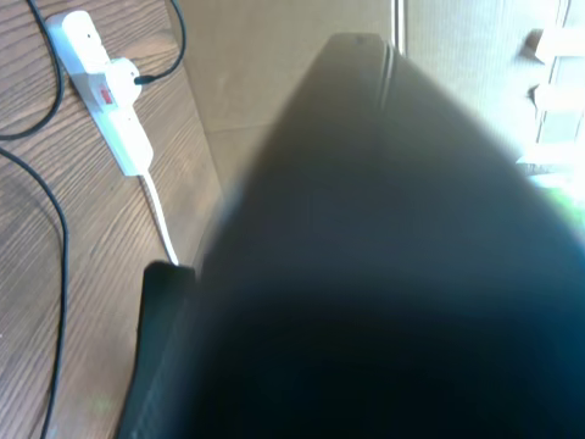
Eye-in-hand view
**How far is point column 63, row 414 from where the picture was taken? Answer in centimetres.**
about 41.6 cm

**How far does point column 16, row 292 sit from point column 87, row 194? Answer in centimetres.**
about 14.7 cm

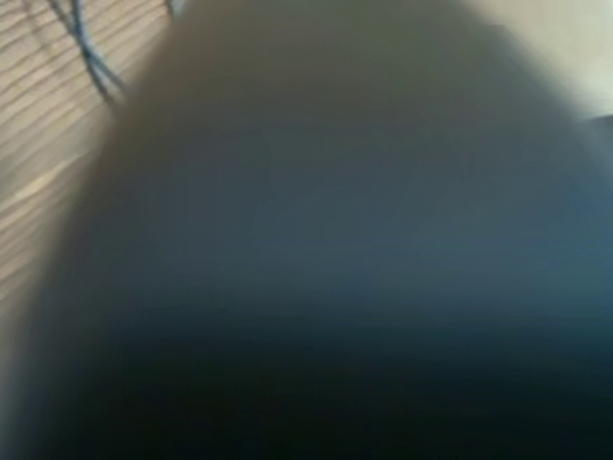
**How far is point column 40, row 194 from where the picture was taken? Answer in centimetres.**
about 40.2 cm

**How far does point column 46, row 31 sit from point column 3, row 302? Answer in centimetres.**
about 18.8 cm

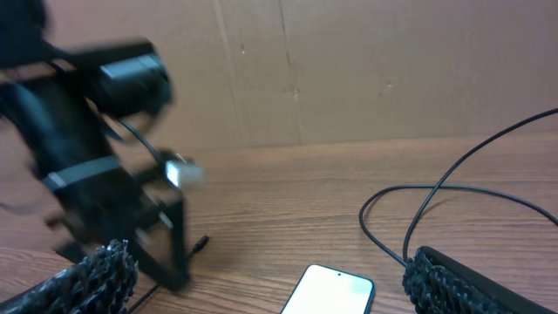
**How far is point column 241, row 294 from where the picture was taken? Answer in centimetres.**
about 30.6 cm

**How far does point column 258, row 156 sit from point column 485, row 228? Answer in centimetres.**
about 42.6 cm

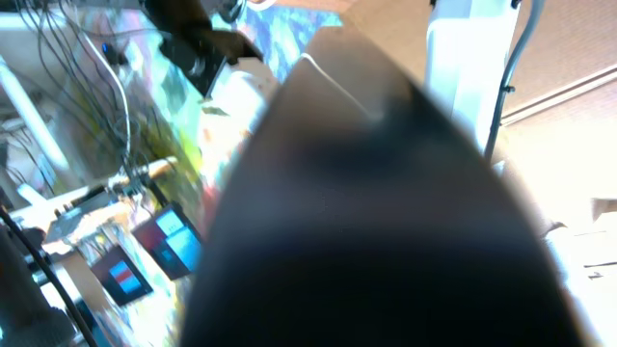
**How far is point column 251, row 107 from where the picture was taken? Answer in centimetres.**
about 33.4 cm

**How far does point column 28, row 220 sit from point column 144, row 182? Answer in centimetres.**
about 53.1 cm

